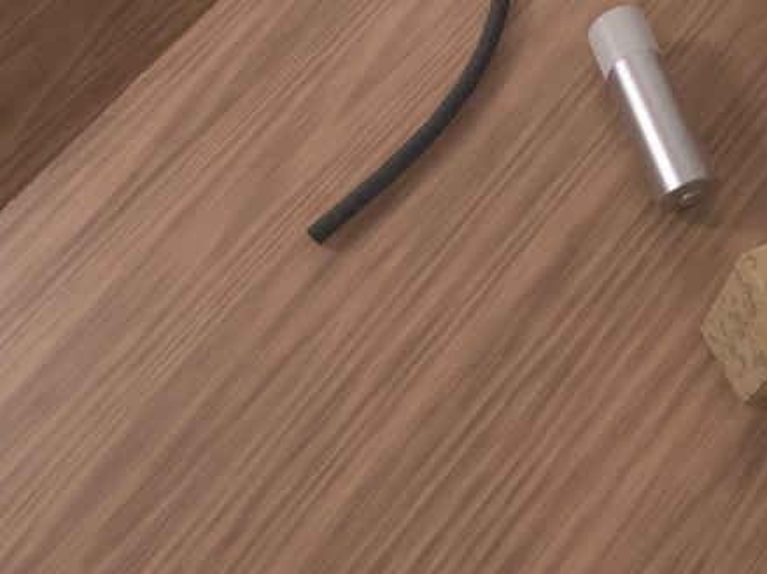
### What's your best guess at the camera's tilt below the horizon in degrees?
65 degrees

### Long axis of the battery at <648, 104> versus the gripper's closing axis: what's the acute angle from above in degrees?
75 degrees

